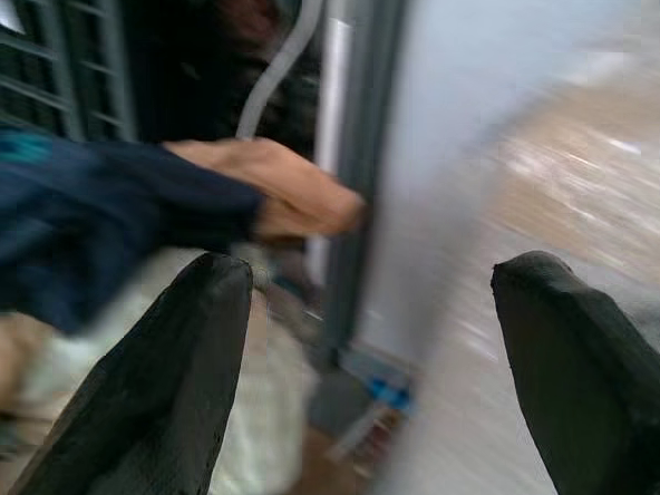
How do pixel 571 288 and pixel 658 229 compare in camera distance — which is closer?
pixel 571 288

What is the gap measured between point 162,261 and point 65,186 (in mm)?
70

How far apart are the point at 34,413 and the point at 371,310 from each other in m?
0.769

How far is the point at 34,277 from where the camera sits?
260mm

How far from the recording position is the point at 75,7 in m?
1.054

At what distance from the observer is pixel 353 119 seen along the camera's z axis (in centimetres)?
79.8

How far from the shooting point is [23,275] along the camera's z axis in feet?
0.854

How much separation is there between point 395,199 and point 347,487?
1.805 feet

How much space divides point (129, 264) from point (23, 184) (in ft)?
0.251

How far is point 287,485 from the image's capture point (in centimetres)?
33.3

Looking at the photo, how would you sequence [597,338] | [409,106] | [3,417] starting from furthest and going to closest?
1. [409,106]
2. [3,417]
3. [597,338]

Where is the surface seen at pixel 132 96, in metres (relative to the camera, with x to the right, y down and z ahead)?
(-0.487, -0.373, 1.112)

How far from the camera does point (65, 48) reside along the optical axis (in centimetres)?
110.3

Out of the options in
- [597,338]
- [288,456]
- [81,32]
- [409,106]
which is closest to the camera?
[597,338]

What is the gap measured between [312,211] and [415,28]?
0.438m

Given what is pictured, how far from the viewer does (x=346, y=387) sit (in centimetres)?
101.1

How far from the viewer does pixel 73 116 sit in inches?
46.76

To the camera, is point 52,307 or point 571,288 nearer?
point 571,288

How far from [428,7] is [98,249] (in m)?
0.627

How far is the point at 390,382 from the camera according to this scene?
1025mm

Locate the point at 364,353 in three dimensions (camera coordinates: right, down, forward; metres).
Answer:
(0.078, 0.244, 1.042)

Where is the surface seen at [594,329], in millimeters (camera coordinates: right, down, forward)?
(40, 12, 68)

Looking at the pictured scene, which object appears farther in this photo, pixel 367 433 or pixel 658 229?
pixel 367 433
